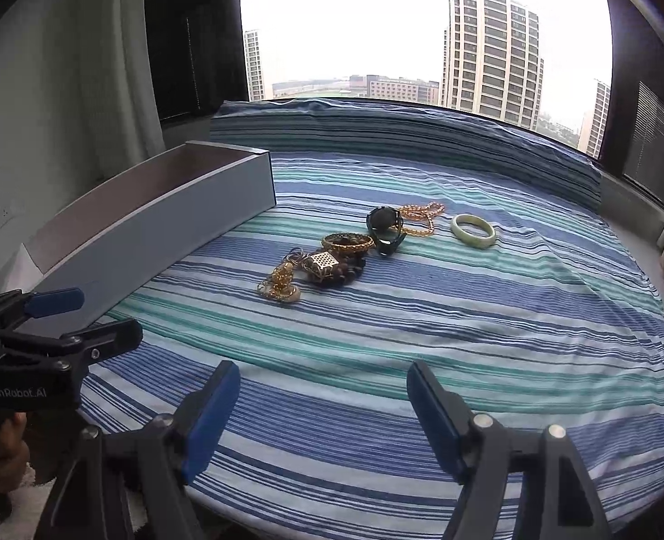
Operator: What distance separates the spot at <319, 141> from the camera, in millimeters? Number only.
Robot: 698
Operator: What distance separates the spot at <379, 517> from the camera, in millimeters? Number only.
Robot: 137
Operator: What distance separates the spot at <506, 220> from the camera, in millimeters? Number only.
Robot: 440
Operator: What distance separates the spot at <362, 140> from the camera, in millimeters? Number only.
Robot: 672
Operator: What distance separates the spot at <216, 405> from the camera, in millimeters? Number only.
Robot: 86
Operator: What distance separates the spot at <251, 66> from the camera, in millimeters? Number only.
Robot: 750
